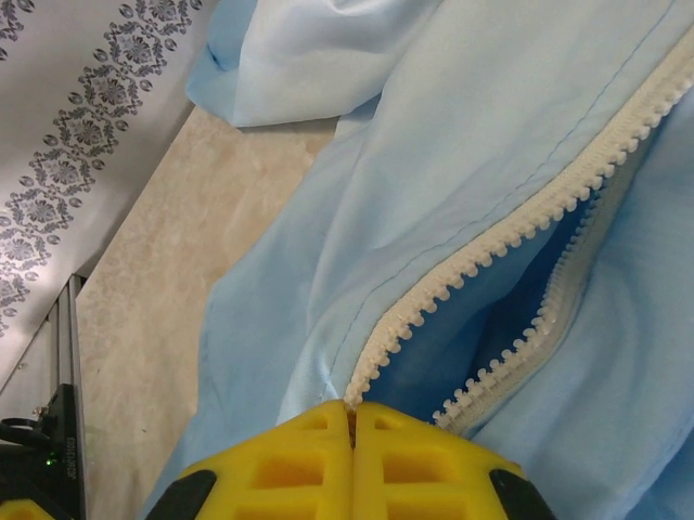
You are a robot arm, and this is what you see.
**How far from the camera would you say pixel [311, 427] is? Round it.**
8 centimetres

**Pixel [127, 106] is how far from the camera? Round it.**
54 centimetres

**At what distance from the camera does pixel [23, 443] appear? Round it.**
35 centimetres

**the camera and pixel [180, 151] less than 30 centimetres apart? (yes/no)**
no

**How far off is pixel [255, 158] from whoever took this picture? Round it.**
34 centimetres

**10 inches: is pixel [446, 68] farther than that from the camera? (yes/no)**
no

